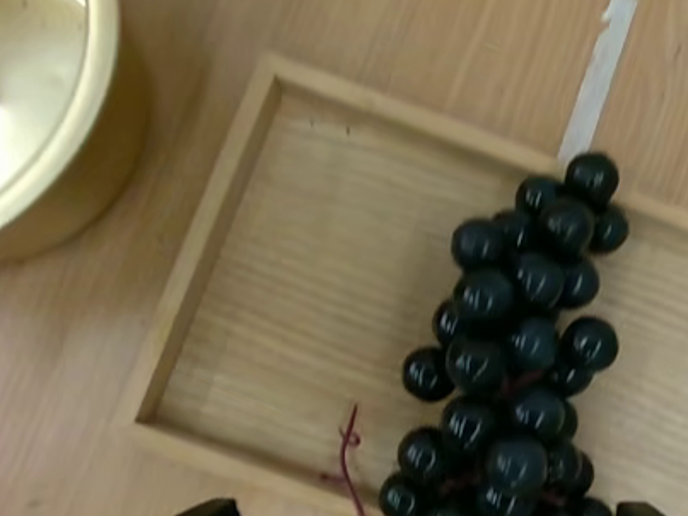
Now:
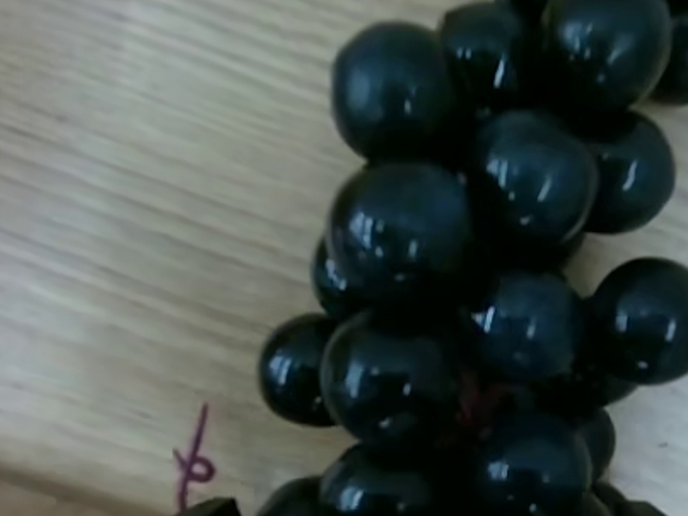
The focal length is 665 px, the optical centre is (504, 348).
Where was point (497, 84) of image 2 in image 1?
[519, 243]
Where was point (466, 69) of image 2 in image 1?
[507, 236]
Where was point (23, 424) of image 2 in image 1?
[246, 418]
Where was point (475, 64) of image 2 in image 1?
[510, 234]
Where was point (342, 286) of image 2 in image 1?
[451, 327]
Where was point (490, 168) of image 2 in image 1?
[519, 275]
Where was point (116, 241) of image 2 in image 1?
[313, 318]
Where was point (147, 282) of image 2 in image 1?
[327, 340]
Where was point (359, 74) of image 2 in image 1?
[466, 237]
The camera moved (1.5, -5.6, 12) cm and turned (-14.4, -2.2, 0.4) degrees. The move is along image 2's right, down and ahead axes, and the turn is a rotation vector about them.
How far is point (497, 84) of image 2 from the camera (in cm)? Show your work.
Match in image 1: (519, 243)
Lens distortion: small
With the camera's turn undone = (519, 243) rotated by (14.4, 2.2, -0.4) degrees = (545, 60)
Disparity in x = 545 − 497 = 48 px
Pixels from centre = 545 − 504 = 41 px
Depth = (focal length × move right − pixels from centre × move ahead) ÷ disparity = (665 × 1.5 − 41 × 12) ÷ 48 = (997.5 − 492) ÷ 48 = 505.5 ÷ 48 = 10.5 cm
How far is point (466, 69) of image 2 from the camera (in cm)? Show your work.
Match in image 1: (507, 236)
Lens distortion: small
With the camera's turn undone = (507, 236) rotated by (14.4, 2.2, -0.4) degrees = (532, 52)
Disparity in x = 532 − 466 = 66 px
Pixels from centre = 532 − 504 = 28 px
Depth = (focal length × move right − pixels from centre × move ahead) ÷ disparity = (665 × 1.5 − 28 × 12) ÷ 66 = (997.5 − 336) ÷ 66 = 661.5 ÷ 66 = 10.0 cm
